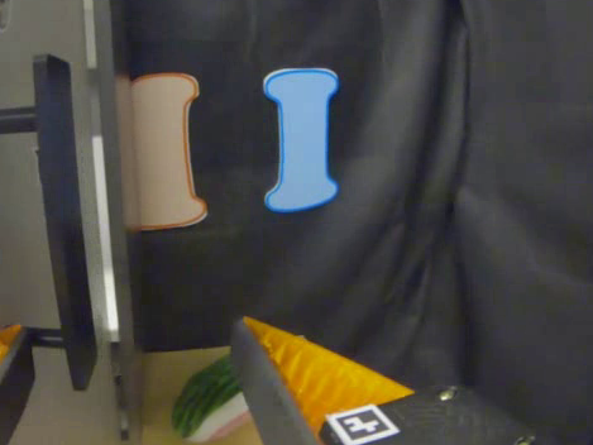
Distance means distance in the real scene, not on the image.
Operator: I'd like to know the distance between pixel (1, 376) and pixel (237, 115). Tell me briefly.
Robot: The 3D distance between pixel (1, 376) and pixel (237, 115) comes to 64.2 cm.
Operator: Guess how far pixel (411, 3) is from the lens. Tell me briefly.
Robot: Pixel (411, 3) lies at roughly 70.4 cm from the camera.
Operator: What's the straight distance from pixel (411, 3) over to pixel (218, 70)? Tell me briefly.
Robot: The distance separating pixel (411, 3) and pixel (218, 70) is roughly 45.3 cm.
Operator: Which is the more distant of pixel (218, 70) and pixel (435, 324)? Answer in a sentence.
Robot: Looking at pixel (218, 70) and pixel (435, 324), the one further back is pixel (435, 324).
